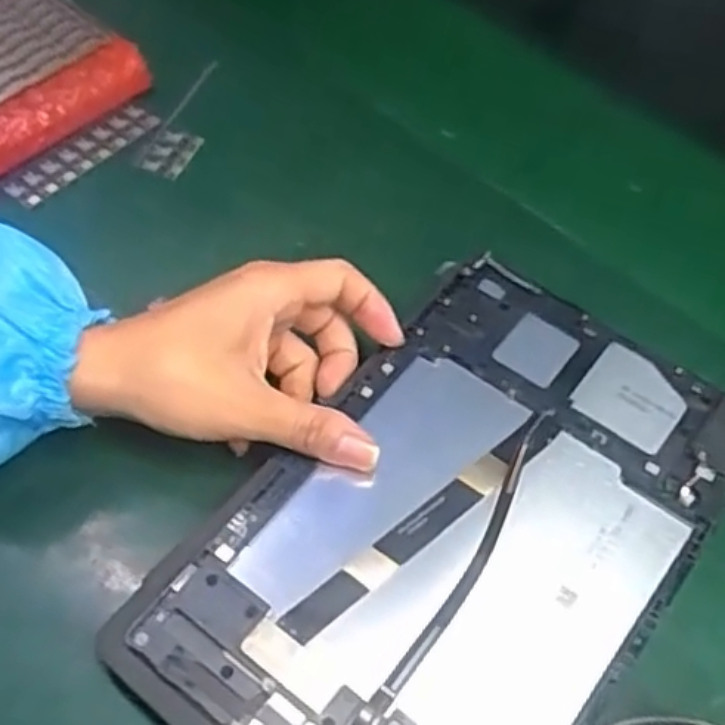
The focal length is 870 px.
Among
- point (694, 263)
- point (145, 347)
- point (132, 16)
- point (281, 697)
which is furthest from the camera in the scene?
point (132, 16)

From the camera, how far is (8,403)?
32.3 centimetres

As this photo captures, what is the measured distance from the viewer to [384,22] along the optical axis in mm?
539

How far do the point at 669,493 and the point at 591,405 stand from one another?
0.048m

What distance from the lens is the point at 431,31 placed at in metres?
0.536

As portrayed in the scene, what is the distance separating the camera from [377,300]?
0.372 metres

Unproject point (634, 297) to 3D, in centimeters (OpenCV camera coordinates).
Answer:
(13.6, -3.2, 45.7)

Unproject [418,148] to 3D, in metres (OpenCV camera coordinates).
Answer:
(0.030, -0.117, 0.493)

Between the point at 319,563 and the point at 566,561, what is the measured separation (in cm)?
9.5

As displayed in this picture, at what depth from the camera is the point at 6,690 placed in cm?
32.6

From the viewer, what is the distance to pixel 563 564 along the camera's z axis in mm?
339

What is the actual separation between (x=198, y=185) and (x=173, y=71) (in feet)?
0.278

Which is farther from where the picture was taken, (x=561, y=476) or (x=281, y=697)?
(x=561, y=476)

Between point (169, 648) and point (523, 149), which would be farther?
point (523, 149)

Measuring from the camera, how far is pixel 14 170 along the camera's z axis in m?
0.464

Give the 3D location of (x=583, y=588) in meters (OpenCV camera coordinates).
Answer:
(0.084, 0.086, 0.335)

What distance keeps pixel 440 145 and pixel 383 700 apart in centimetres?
31.0

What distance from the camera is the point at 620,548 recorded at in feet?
1.133

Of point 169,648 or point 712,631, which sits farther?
point 712,631

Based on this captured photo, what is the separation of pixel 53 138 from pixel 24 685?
0.960 ft

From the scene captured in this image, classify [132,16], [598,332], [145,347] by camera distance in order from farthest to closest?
[132,16]
[598,332]
[145,347]

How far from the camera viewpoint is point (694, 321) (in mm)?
448

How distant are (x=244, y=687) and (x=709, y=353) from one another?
0.276 metres
